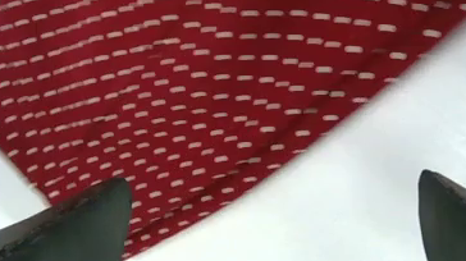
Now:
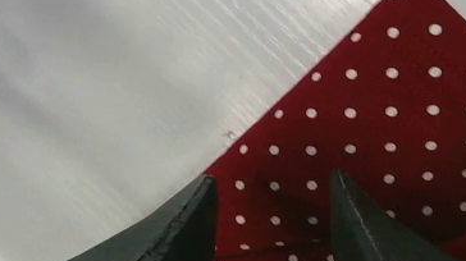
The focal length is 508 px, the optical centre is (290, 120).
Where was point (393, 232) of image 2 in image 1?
on the gripper
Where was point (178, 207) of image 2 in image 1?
on the gripper
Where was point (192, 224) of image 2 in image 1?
on the gripper
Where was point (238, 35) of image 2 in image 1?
out of view
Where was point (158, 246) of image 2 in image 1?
on the gripper
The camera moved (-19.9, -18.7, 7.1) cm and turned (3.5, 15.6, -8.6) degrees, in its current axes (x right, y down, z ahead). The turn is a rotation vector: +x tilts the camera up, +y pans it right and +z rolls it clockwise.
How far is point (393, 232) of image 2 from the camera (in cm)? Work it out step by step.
In image 1: it moves with the camera, so can't triangulate
Depth by eye ≈ 9.7 cm
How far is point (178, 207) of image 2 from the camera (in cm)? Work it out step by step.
In image 1: it moves with the camera, so can't triangulate
Depth by eye ≈ 11.2 cm
